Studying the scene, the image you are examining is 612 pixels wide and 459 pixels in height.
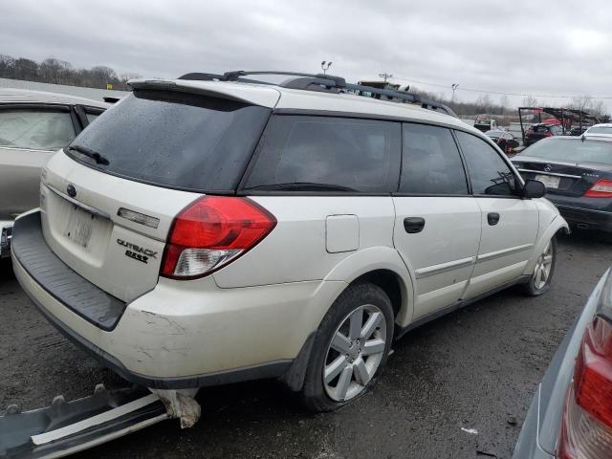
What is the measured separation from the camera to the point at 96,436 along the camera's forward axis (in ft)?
6.83

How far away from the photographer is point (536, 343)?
12.4ft

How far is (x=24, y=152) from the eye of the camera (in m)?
4.05

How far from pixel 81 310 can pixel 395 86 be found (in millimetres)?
3788

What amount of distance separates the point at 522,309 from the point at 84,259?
3834mm

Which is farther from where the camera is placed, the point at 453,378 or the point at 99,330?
the point at 453,378

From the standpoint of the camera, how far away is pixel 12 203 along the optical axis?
392 cm

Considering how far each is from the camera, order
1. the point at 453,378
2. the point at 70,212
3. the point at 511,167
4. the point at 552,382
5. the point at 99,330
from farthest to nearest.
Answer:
the point at 511,167
the point at 453,378
the point at 70,212
the point at 99,330
the point at 552,382

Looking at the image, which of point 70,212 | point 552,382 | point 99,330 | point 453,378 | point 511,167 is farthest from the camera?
point 511,167

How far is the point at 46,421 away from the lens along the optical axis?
215 centimetres

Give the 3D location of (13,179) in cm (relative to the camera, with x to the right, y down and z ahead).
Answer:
(-239, -41, 392)

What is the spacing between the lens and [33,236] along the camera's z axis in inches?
113

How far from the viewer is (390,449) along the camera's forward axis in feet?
7.98

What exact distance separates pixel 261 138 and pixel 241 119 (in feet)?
0.44

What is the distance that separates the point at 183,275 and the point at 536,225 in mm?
3464

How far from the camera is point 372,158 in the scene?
108 inches

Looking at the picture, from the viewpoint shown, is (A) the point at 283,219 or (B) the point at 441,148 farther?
(B) the point at 441,148

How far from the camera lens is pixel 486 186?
3637mm

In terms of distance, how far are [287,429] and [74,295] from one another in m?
1.27

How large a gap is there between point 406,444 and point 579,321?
3.49 ft

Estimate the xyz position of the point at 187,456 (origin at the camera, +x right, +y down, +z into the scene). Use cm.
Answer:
(-56, 107, 226)

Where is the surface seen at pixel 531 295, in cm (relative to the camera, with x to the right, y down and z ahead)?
(225, 67, 479)

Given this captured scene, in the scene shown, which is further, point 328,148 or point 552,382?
point 328,148
